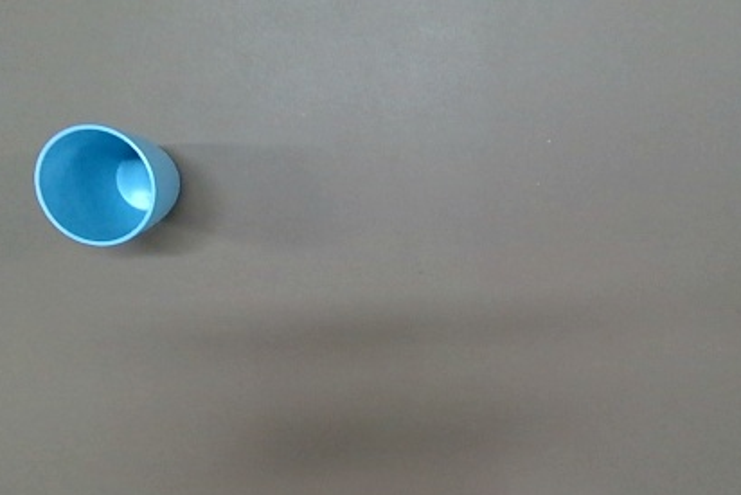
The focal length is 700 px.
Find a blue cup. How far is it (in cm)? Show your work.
Pixel: (105, 180)
Opposite edges: (87, 243), (121, 131)
Span in the image = √((121 − 87)² + (243 − 131)²) = 117 px
True span ≈ 8.6 cm
Depth = focal length × true span ÷ span in the image = 700 × 8.6 ÷ 117 = 51.5 cm
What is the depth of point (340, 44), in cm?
53.2
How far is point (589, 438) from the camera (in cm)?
62.9
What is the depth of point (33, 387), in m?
0.607
